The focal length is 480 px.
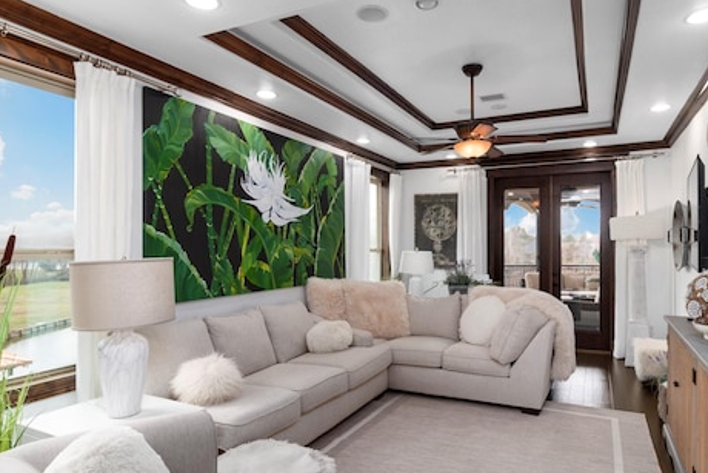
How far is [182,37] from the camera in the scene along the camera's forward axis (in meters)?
2.80

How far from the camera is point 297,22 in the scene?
9.57ft

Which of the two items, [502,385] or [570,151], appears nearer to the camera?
[502,385]

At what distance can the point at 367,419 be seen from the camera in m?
3.59

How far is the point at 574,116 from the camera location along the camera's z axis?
4.73 meters

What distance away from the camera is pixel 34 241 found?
263cm

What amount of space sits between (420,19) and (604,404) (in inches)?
131

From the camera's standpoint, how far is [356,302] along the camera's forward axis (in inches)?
182

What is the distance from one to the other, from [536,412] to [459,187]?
3525 millimetres

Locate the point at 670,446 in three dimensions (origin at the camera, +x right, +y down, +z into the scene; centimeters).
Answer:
(196, 129, 280)

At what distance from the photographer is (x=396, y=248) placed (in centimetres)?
677

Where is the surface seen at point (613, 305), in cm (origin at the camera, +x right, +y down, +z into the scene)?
(324, 87, 577)

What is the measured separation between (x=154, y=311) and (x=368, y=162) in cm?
397

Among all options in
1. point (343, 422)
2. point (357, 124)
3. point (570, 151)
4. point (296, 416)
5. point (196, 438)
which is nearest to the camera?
point (196, 438)

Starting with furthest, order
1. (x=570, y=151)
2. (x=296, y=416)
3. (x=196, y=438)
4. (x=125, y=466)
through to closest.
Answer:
1. (x=570, y=151)
2. (x=296, y=416)
3. (x=196, y=438)
4. (x=125, y=466)

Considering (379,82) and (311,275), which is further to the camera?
(311,275)

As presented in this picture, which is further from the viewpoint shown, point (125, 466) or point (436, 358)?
point (436, 358)

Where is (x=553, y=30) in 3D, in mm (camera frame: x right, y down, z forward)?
(1255, -1288, 3007)

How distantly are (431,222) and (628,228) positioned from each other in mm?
2570

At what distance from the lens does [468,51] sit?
336 centimetres

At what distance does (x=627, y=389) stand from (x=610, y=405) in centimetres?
60

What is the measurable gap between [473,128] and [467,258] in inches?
116

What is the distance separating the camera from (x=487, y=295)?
434 centimetres
